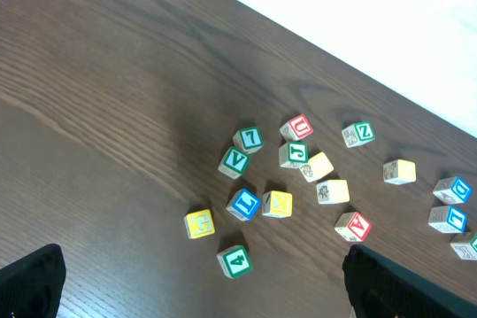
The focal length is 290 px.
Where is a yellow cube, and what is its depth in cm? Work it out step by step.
Location: (198, 221)
Opposite edges: (186, 227), (212, 221)
Size in pixels = sqrt((212 - 186)^2 + (227 - 221)^2) = 27 px
Real size: about 3.3 cm
Depth = focal length * real size / size in pixels = 290 * 3.3 / 27 = 35.4 cm
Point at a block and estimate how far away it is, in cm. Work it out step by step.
Location: (452, 190)
Opposite edges: (443, 202), (462, 179)
Size in pixels = sqrt((462 - 443)^2 + (202 - 179)^2) = 30 px
Real size: about 4.4 cm
Depth = focal length * real size / size in pixels = 290 * 4.4 / 30 = 42.5 cm
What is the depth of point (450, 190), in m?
0.434
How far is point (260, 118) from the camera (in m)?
0.442
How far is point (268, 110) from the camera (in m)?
0.449
